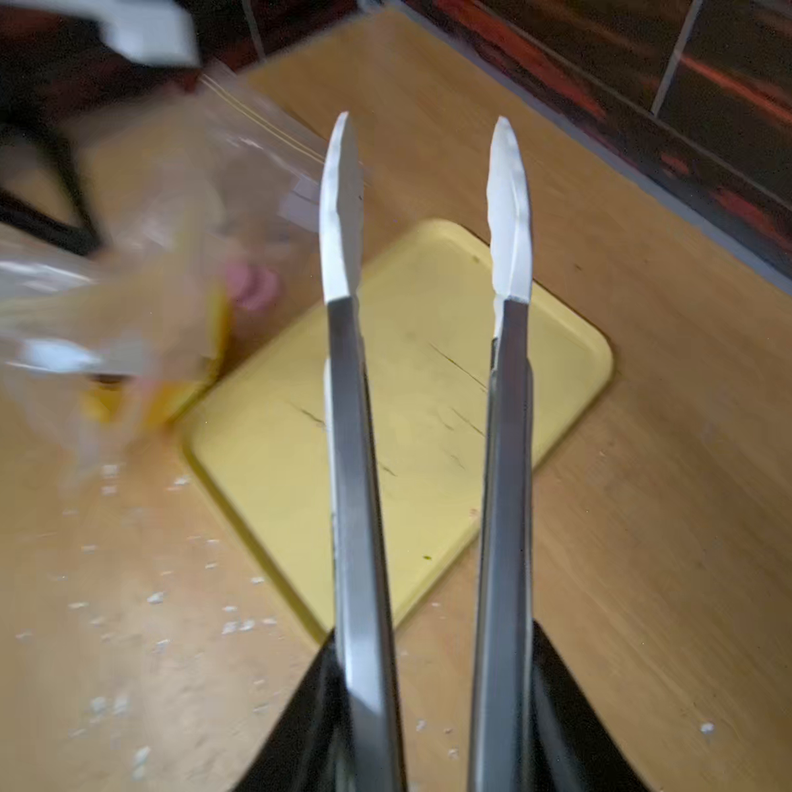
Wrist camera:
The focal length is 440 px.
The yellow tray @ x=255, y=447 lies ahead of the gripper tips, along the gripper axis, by 23 cm.
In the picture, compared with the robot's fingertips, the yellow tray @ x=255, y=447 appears higher.
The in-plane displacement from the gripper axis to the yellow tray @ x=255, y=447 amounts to 13 cm left and 10 cm down.
